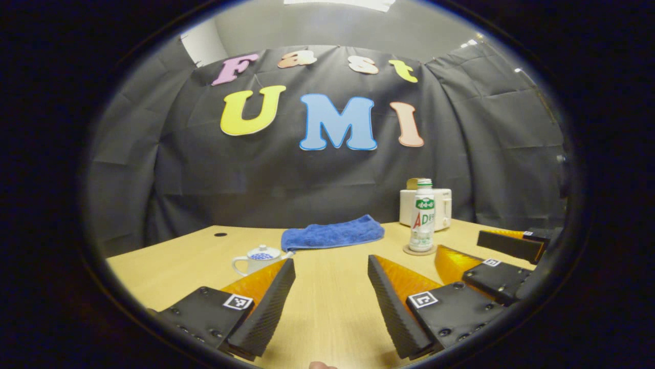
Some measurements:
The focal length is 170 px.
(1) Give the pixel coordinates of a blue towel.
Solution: 332,232
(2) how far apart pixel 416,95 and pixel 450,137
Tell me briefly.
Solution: About 35.3 centimetres.
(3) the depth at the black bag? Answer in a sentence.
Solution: There isn't a black bag in this view.
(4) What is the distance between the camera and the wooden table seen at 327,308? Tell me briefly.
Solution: Close to 19.2 centimetres.
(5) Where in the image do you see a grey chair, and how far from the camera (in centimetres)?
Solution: This photo doesn't show any grey chair.
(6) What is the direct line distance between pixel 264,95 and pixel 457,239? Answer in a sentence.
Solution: That's roughly 108.7 centimetres.
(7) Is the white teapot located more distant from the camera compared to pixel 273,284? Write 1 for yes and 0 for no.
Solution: 1
